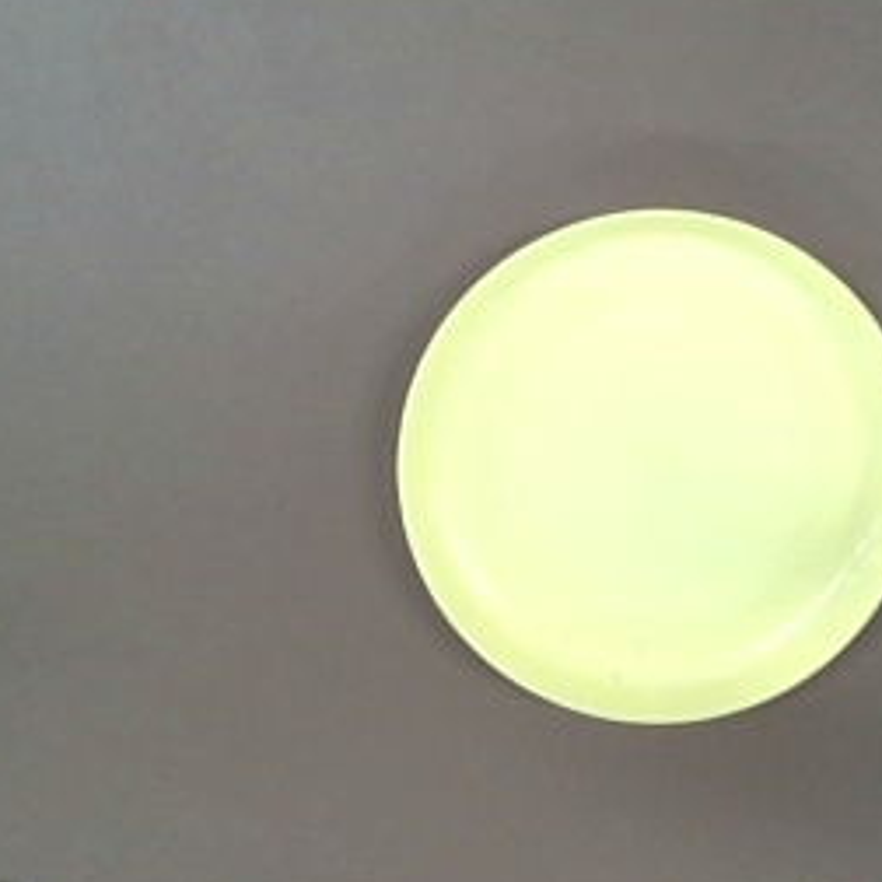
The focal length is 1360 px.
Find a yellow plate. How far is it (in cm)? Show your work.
Location: (659, 435)
Edges: (659, 211), (659, 722)
Size in the image = 722 − 211 = 511 px
Real size ≈ 18.6 cm
Depth = focal length × real size / size in the image = 1360 × 18.6 / 511 = 49.5 cm
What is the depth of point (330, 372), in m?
0.502
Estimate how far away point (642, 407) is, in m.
0.492
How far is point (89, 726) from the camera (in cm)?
52.3
